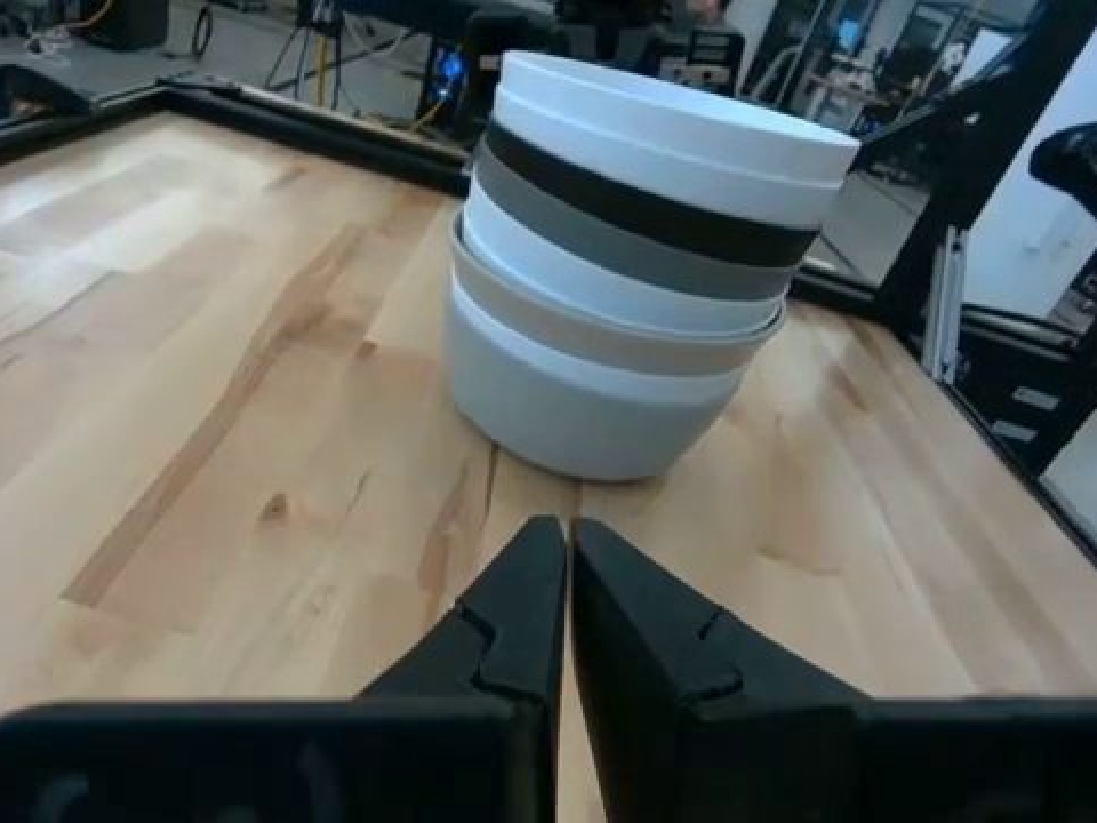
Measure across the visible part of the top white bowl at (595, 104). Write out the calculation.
Physical size ≈ 13.2 cm
Edge pixels: (504, 73), (848, 165)
Apparent size = sqrt((848 - 504)^2 + (165 - 73)^2) = 356 px
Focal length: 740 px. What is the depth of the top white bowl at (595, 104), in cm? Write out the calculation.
Depth = focal length * physical size / apparent size = 740 * 13.2 / 356 = 27.4 cm
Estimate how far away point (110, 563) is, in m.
0.225
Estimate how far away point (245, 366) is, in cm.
32.6
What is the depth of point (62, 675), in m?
0.194
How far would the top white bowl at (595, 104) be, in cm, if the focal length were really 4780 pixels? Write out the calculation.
Depth = focal length * physical size / apparent size = 4780 * 13.2 / 356 = 177.2 cm
